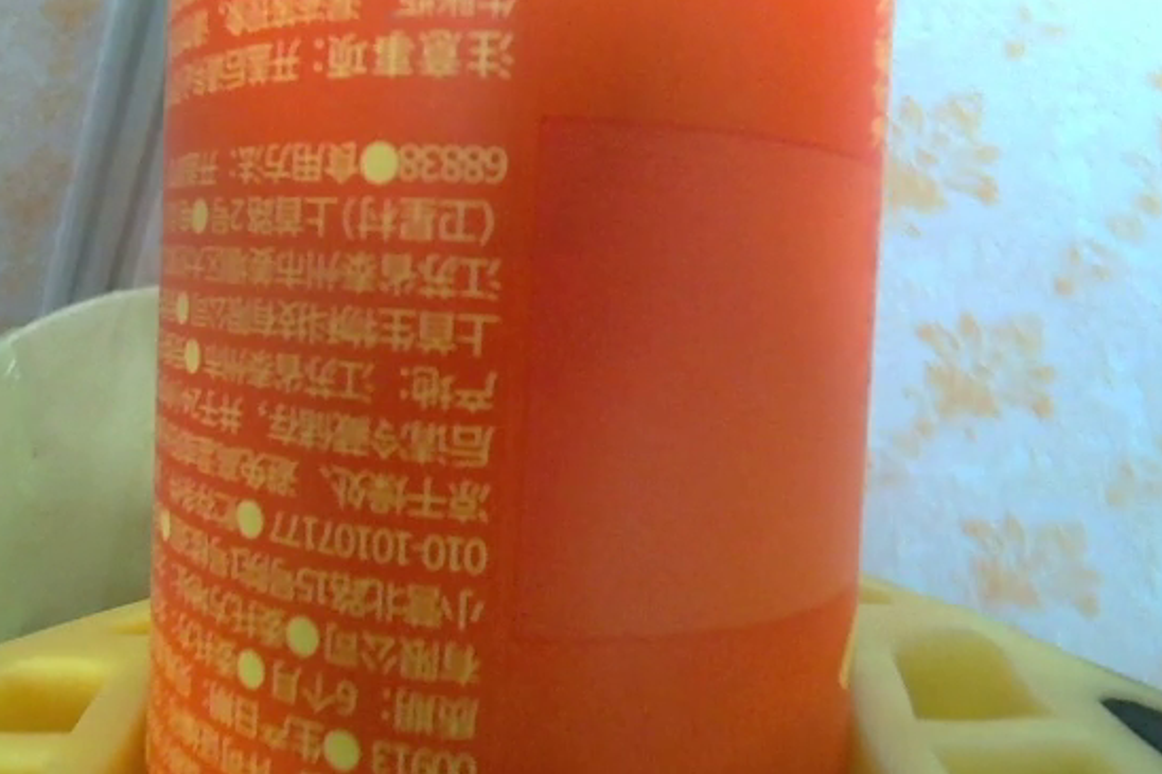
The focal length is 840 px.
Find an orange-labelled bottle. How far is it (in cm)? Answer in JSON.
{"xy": [507, 323], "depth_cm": 4.6}
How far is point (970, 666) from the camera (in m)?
0.07
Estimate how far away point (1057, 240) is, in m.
0.32
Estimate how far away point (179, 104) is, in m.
0.06
